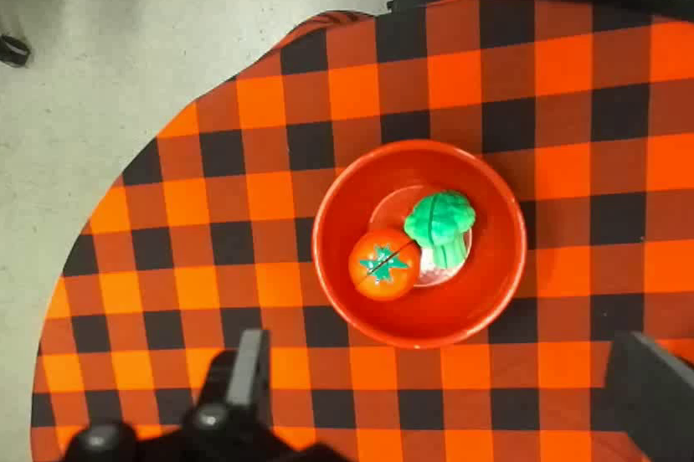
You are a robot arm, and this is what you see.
- Point to the red bowl, then give the depth in millimetres.
= (420, 162), 508mm
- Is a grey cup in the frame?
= no
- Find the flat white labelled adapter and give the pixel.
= no flat white labelled adapter in this image
